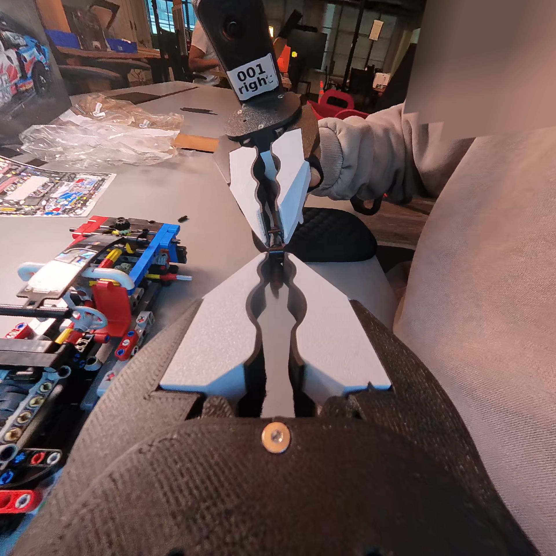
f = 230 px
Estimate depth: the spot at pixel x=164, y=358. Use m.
0.072 m
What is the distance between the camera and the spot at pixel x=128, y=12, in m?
4.086 m
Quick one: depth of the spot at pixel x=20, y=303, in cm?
21.4 cm
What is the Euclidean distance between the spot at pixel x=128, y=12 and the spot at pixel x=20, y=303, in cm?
651.3 cm
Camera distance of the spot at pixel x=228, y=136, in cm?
21.0 cm
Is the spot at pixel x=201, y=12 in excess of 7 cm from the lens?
yes
